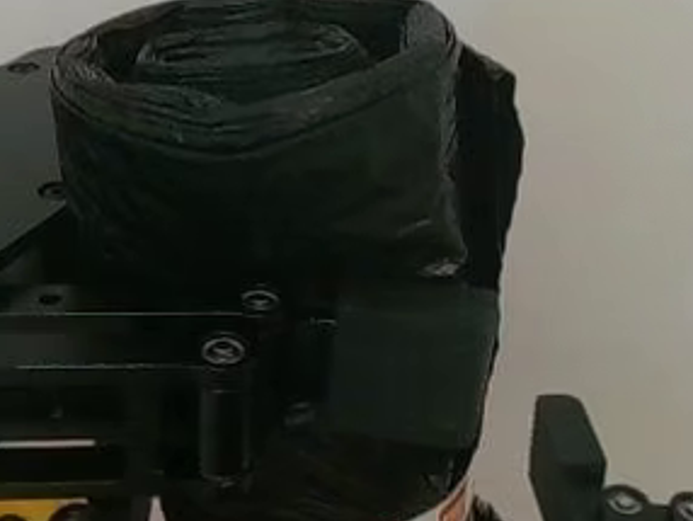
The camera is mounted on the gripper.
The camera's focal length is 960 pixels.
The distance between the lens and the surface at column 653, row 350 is 236 mm.
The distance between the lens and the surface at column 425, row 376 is 103 mm.
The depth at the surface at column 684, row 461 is 243 mm.
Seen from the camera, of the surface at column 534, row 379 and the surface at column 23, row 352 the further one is the surface at column 534, row 379.
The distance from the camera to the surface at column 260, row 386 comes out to 103 mm.
